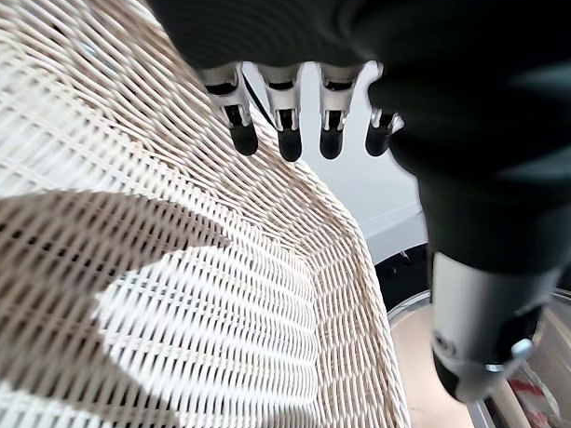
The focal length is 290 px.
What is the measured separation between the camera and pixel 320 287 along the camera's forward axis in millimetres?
271

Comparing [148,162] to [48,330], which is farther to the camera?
[148,162]

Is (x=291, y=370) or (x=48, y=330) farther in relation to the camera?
(x=291, y=370)

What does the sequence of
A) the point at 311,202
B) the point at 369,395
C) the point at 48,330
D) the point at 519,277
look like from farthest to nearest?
1. the point at 311,202
2. the point at 369,395
3. the point at 48,330
4. the point at 519,277

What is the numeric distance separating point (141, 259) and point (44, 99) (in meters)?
0.093

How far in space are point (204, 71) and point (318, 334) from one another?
0.216 metres

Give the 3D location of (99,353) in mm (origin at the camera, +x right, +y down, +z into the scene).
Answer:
(-77, 57, 119)

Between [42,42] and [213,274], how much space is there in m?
0.152

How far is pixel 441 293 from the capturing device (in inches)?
2.79

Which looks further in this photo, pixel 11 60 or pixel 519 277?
pixel 11 60

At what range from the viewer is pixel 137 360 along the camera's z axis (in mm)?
128

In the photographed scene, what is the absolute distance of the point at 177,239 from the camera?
178 millimetres

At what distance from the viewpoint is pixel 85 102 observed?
0.564ft

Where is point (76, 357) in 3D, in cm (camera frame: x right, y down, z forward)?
(-8.1, 5.6, 11.3)

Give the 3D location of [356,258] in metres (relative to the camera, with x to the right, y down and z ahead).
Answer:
(0.068, 0.043, 0.276)

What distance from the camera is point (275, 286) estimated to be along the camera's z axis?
23.0 centimetres

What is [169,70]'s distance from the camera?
176 mm

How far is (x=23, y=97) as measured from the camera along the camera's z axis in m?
0.145

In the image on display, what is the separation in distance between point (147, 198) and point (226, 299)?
0.256ft

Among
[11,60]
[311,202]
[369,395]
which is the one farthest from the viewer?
[311,202]

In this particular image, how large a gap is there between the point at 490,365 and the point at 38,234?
167 mm

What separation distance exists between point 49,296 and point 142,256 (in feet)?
0.146

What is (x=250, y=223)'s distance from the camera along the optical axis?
0.246 meters
